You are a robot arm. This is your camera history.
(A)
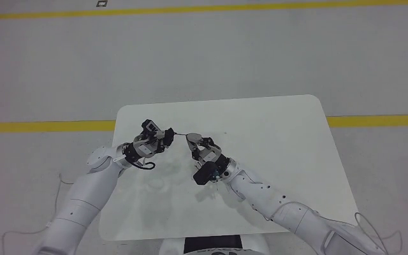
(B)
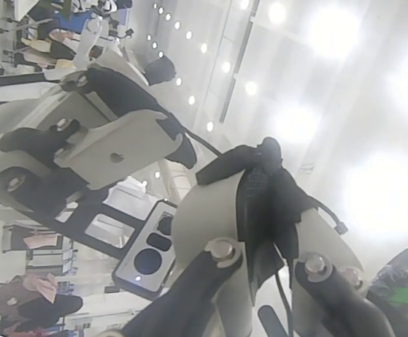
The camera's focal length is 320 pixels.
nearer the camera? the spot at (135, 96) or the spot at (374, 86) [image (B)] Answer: The spot at (135, 96).
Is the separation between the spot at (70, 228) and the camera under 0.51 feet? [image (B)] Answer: No.
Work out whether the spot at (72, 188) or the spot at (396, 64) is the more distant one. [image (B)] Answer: The spot at (396, 64).
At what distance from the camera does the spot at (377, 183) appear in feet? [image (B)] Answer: 8.8 feet.
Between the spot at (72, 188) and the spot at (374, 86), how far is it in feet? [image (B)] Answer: 10.6 feet.
